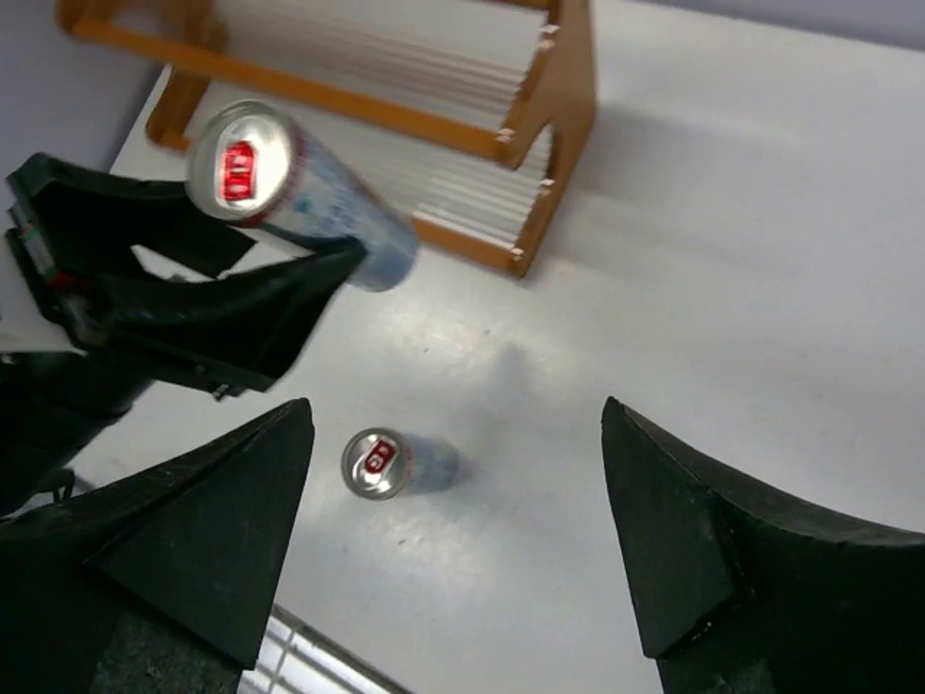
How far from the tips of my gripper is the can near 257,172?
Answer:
The can near 257,172 is 5.6 inches away.
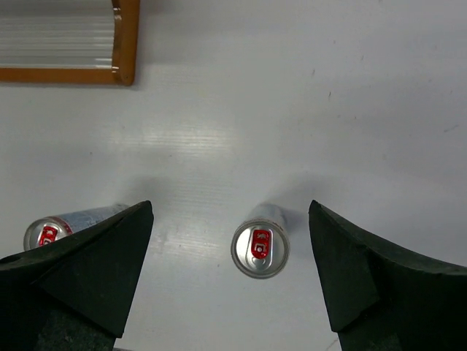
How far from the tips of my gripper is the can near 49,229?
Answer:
The can near 49,229 is 9.0 inches away.
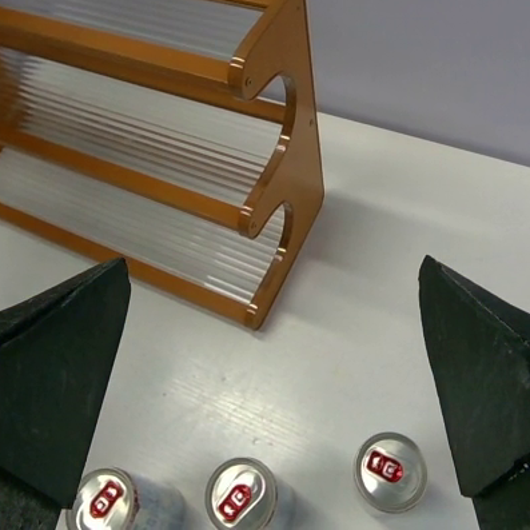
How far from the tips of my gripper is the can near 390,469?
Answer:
The can near 390,469 is 11.2 inches away.
